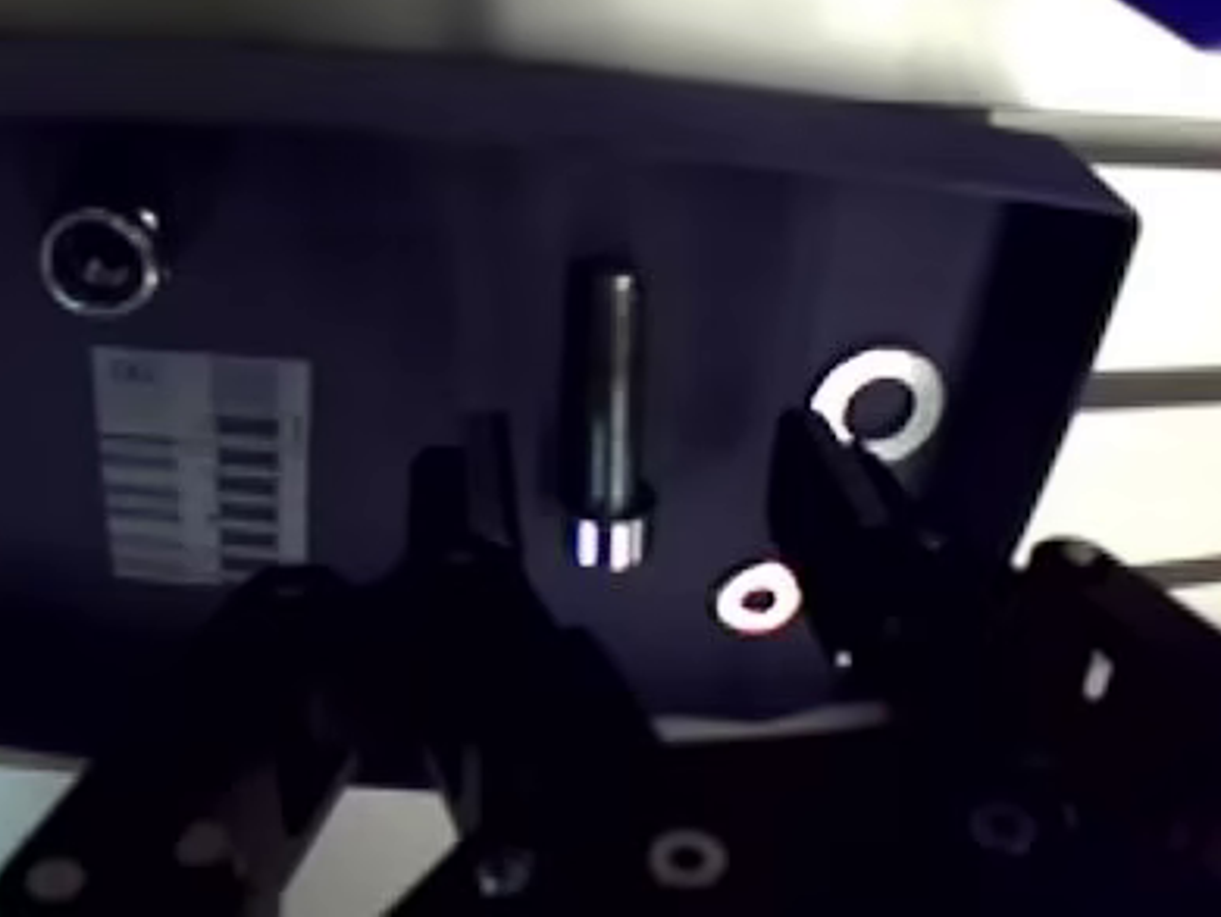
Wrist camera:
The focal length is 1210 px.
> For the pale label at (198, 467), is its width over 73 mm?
no
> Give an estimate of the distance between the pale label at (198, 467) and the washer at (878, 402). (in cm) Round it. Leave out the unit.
12
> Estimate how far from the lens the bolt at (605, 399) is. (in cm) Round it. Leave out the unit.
18
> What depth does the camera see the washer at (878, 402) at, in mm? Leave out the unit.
192
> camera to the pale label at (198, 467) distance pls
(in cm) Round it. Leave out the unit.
20
